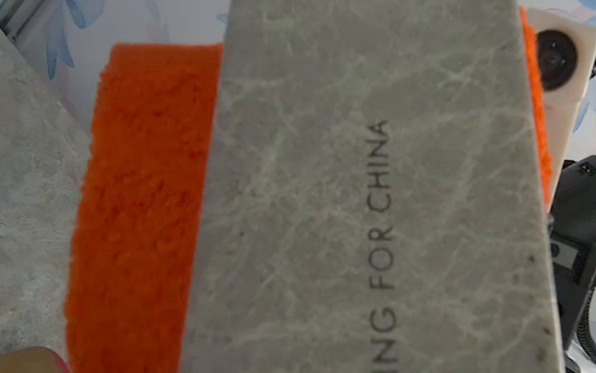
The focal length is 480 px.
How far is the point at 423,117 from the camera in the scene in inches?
3.72

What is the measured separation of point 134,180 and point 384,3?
0.217 feet

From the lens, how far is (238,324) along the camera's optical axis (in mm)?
80

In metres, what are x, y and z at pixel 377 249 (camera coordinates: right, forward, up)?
(0.014, 0.082, -0.010)

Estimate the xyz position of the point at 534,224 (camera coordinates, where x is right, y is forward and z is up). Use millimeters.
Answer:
(43, 80, -7)

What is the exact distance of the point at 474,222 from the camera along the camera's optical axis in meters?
0.082

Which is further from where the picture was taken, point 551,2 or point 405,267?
point 551,2

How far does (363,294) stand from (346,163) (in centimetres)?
2.4

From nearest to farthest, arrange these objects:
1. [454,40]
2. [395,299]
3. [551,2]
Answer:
[395,299]
[454,40]
[551,2]

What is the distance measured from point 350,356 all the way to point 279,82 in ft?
0.178

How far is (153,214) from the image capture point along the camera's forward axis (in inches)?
4.33

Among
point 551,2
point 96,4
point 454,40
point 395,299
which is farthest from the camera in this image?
point 96,4

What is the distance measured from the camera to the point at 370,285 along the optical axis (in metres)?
0.079

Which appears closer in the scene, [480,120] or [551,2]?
[480,120]

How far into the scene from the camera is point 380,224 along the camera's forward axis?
8.4cm

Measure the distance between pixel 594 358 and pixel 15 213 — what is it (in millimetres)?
598

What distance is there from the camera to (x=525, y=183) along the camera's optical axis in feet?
0.277

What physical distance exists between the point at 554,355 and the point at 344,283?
0.119 feet

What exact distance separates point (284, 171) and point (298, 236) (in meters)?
0.013

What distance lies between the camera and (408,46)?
0.340 feet

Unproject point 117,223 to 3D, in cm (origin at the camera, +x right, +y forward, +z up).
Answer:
(-3.7, 11.1, -0.8)

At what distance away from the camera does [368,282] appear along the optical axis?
0.079m

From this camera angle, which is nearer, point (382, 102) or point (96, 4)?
point (382, 102)
